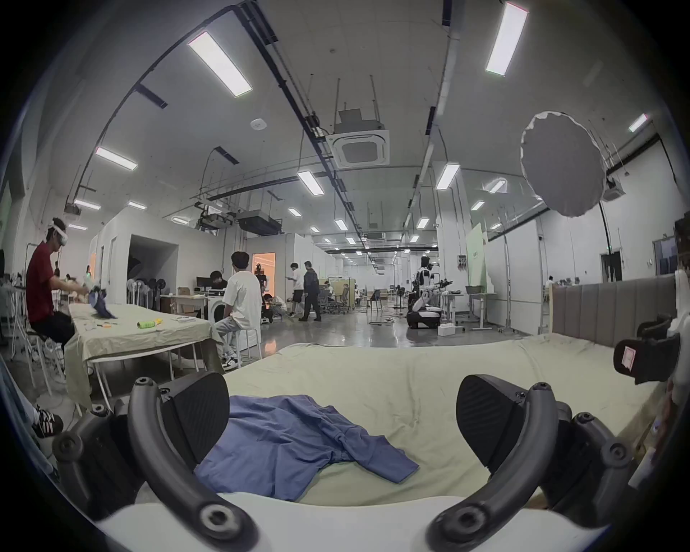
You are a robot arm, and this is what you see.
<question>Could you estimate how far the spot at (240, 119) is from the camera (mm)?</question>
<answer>Roughly 3946 millimeters from the viewpoint.</answer>
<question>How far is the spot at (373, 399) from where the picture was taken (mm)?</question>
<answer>Close to 599 millimeters.</answer>
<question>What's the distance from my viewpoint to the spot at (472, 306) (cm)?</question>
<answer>485.9 centimeters, roughly.</answer>
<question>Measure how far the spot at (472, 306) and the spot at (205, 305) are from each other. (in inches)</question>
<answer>It comes to 238.3 inches.</answer>
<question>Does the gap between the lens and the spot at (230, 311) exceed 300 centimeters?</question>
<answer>Nope.</answer>
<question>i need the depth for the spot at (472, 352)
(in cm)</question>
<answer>About 98.9 centimeters from the camera.</answer>
